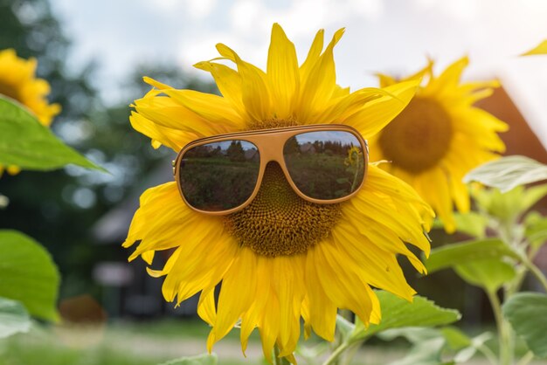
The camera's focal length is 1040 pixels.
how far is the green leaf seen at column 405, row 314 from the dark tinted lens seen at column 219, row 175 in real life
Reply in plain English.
Just about 196 mm.
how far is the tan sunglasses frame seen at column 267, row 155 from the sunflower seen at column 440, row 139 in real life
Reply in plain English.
Just about 447 mm.
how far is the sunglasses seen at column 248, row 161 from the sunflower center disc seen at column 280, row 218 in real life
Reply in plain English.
Just about 50 mm.
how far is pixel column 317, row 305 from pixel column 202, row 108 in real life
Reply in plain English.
Just about 165 mm.
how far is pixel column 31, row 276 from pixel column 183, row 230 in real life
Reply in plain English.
Just about 368 mm.
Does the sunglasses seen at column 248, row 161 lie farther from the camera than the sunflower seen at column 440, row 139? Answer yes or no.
no
